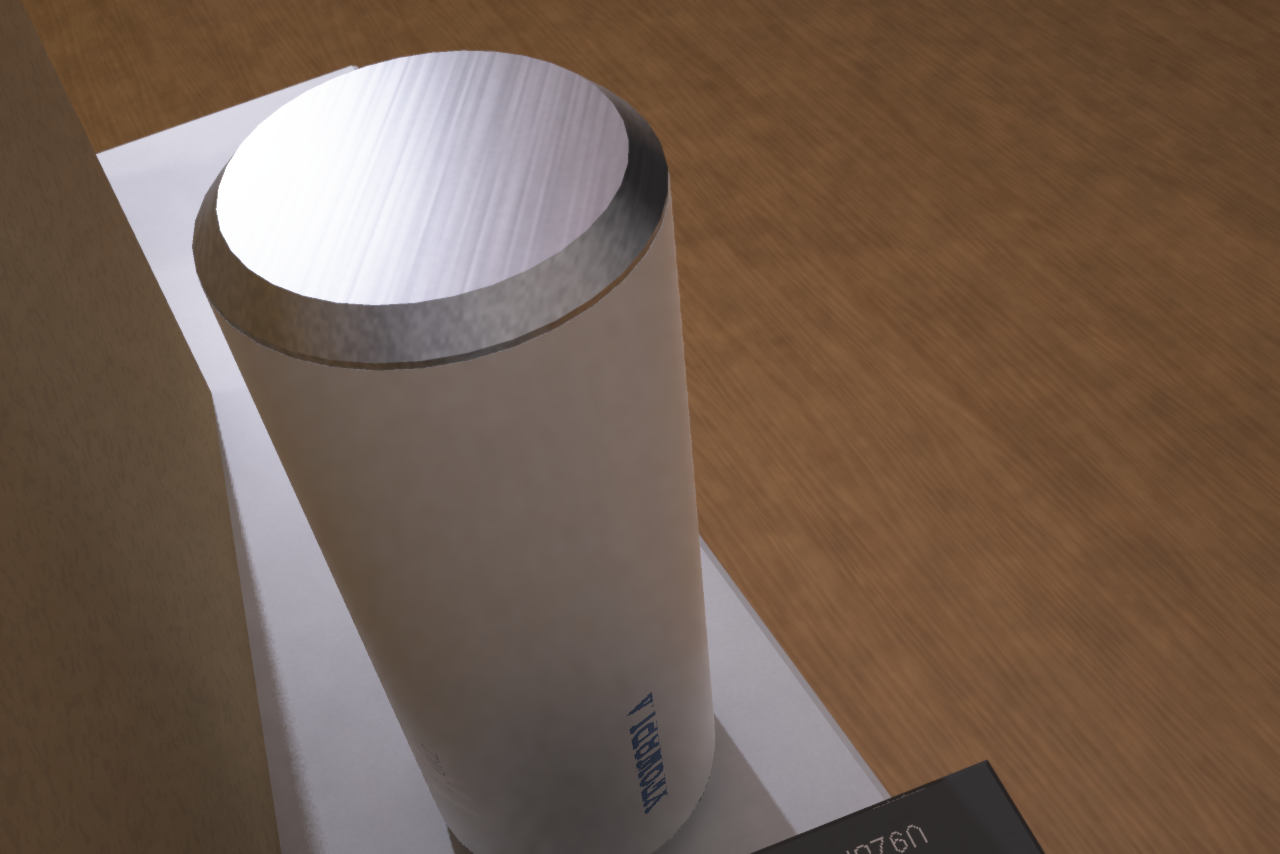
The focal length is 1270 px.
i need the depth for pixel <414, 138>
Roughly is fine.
6 in.
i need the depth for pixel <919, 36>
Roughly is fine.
74 in.
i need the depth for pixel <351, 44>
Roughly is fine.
79 in.
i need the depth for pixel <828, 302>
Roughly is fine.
60 in.
